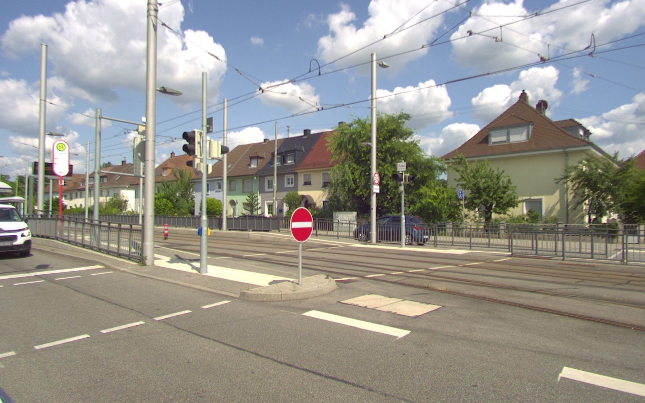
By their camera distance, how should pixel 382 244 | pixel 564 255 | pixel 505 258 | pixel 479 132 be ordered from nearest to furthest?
1. pixel 505 258
2. pixel 564 255
3. pixel 382 244
4. pixel 479 132

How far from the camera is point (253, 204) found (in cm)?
4167

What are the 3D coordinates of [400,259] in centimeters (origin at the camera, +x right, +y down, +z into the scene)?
(243, 177, 1226)

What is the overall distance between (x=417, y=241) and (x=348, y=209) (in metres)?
15.9

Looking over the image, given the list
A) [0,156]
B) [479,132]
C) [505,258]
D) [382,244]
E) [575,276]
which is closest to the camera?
[575,276]

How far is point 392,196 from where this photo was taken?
29815 mm

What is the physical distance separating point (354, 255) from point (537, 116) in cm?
2496

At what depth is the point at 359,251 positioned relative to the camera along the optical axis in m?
15.0

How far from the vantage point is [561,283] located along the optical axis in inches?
312

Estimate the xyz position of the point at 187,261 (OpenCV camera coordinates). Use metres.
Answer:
(-3.69, 1.59, 10.33)

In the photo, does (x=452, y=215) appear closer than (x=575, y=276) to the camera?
No

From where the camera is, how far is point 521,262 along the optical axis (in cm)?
1165

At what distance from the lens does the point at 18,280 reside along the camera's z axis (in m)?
7.72

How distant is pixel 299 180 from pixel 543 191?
75.1 feet

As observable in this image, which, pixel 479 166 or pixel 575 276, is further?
pixel 479 166

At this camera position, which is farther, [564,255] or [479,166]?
[479,166]

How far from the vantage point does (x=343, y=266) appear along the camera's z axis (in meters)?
10.3

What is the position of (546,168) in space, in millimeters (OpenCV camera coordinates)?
(16029, -2300, 28642)

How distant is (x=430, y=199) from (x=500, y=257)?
16260 mm

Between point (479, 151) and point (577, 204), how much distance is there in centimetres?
769

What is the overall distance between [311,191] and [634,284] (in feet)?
112

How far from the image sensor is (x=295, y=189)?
4260 centimetres

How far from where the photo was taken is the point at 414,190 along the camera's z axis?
30794 millimetres
